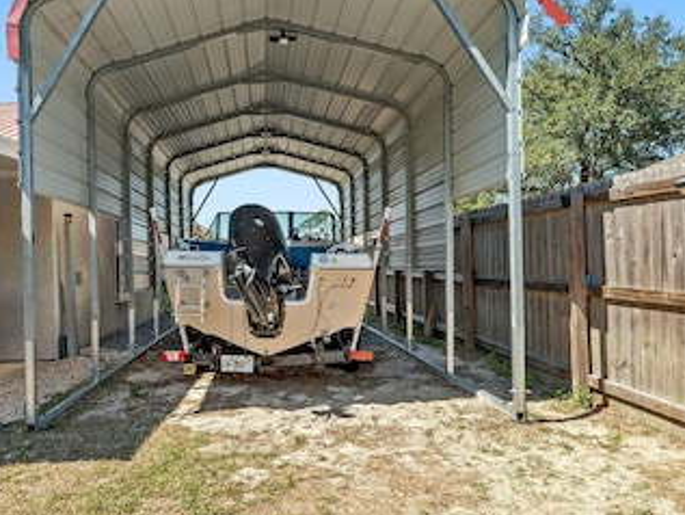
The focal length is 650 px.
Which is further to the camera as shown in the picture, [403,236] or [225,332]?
[403,236]

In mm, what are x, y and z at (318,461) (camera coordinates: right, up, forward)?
(-190, -1469, 4639)

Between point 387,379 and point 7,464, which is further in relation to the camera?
point 387,379

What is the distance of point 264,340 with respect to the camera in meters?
6.70

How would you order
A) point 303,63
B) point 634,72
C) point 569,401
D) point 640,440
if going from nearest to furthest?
point 640,440 < point 569,401 < point 303,63 < point 634,72

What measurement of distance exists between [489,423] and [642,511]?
1.94 m

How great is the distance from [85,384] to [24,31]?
12.5 feet

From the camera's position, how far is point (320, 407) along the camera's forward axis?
20.7 feet

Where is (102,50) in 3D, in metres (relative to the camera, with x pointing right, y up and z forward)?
(-2.78, 2.38, 7.22)

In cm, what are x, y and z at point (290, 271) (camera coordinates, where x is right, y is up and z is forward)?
(-64, -16, 754)

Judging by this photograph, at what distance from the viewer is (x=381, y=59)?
8.39 metres

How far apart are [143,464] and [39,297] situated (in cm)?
516

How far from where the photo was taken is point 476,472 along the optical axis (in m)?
4.46

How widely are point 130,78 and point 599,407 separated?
22.1 ft

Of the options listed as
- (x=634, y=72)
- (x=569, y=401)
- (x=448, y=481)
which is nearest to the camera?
(x=448, y=481)

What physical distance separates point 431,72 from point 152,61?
351 centimetres

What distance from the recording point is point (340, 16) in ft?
23.8

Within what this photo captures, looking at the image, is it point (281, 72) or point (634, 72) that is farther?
point (634, 72)

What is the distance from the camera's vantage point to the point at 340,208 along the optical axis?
1829cm

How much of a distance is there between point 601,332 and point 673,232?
1250 millimetres

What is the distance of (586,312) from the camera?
6.12 m

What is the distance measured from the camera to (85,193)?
763 cm

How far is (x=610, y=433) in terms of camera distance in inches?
210
